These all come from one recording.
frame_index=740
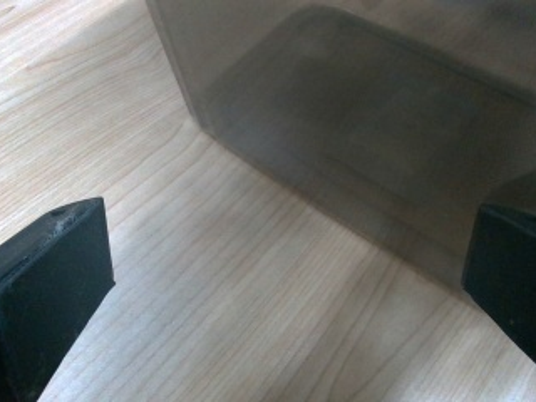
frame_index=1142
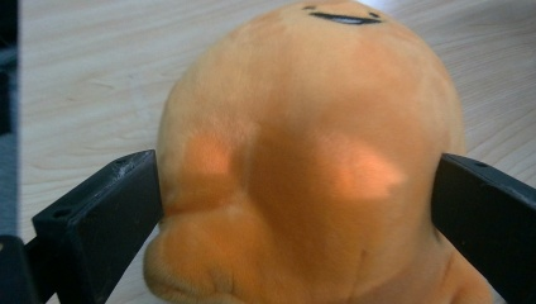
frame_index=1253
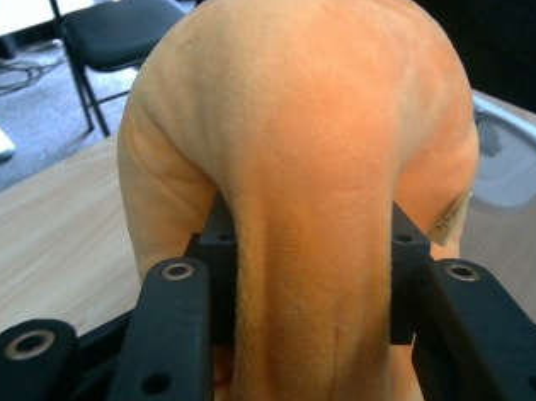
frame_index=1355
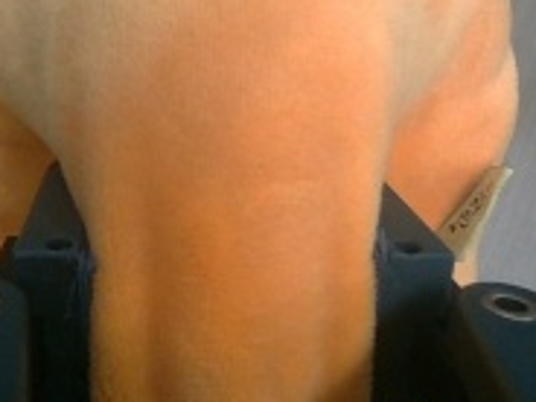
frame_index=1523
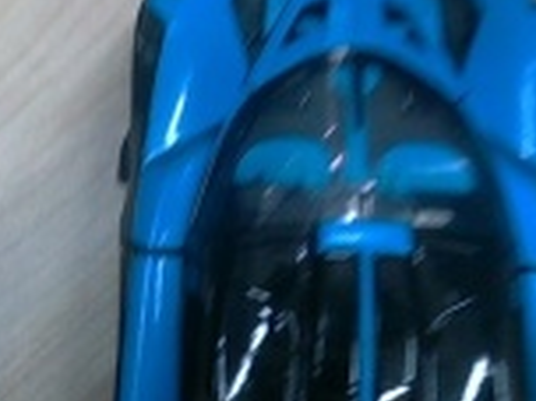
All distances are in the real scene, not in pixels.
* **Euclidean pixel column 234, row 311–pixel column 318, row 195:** 2 centimetres
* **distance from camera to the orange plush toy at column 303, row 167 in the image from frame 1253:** 7 centimetres
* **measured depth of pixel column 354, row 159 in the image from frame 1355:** 8 centimetres
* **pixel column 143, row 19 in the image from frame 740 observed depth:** 22 centimetres
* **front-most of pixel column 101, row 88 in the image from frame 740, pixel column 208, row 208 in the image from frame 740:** pixel column 208, row 208 in the image from frame 740
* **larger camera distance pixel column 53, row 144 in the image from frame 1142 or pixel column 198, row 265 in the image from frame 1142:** pixel column 53, row 144 in the image from frame 1142
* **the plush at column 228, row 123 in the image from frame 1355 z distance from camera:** 7 centimetres
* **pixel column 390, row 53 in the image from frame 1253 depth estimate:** 8 centimetres
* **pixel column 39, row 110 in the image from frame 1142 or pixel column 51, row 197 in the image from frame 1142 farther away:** pixel column 39, row 110 in the image from frame 1142
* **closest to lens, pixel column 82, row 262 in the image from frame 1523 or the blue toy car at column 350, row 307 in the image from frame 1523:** the blue toy car at column 350, row 307 in the image from frame 1523
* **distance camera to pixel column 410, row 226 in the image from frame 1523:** 10 centimetres
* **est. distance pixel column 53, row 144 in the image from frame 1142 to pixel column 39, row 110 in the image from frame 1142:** 4 centimetres
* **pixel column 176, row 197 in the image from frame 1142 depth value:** 9 centimetres
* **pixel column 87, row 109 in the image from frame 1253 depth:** 140 centimetres
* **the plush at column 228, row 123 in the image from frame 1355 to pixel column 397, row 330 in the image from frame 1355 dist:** 3 centimetres
